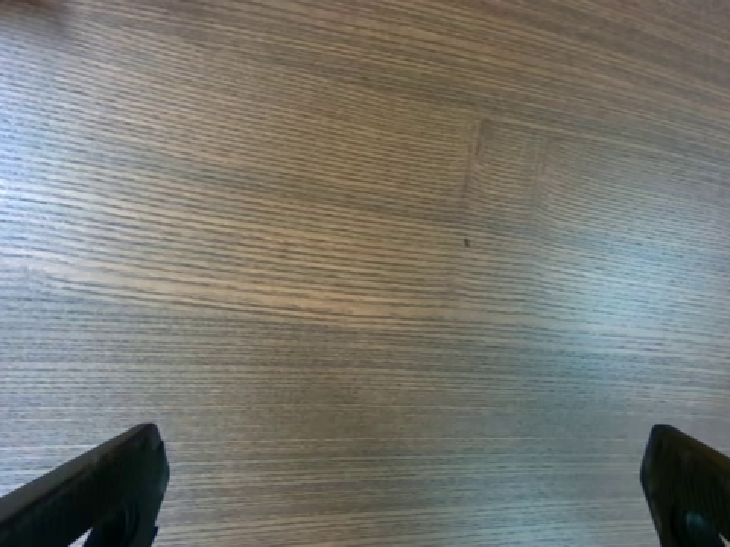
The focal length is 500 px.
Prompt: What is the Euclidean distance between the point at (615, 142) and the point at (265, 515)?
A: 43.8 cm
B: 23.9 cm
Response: B: 23.9 cm

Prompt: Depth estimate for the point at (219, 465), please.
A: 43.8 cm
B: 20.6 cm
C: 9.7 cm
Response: B: 20.6 cm

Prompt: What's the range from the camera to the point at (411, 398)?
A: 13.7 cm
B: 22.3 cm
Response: B: 22.3 cm

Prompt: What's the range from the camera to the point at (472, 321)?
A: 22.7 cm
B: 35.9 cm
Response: A: 22.7 cm

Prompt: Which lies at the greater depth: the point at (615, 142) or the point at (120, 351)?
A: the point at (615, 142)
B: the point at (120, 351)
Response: A: the point at (615, 142)

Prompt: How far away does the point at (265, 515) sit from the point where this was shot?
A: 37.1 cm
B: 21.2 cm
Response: B: 21.2 cm

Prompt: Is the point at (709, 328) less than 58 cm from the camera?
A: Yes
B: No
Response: A: Yes

